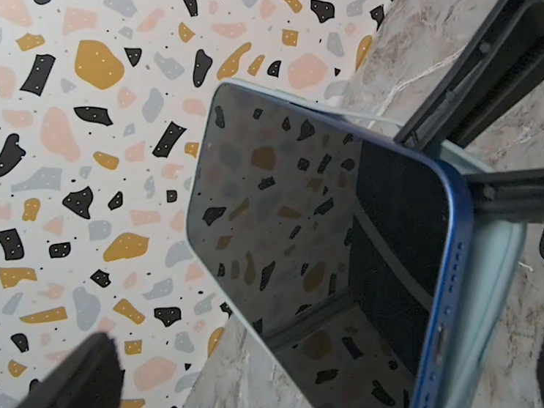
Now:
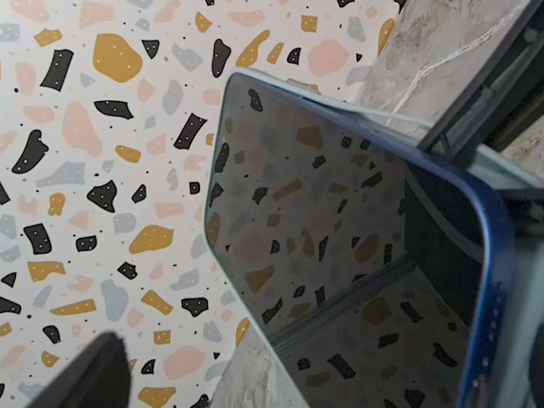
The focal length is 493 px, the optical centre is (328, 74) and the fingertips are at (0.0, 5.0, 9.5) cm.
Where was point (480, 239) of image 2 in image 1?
[444, 212]
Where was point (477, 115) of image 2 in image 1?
[441, 115]
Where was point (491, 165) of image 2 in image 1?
[454, 156]
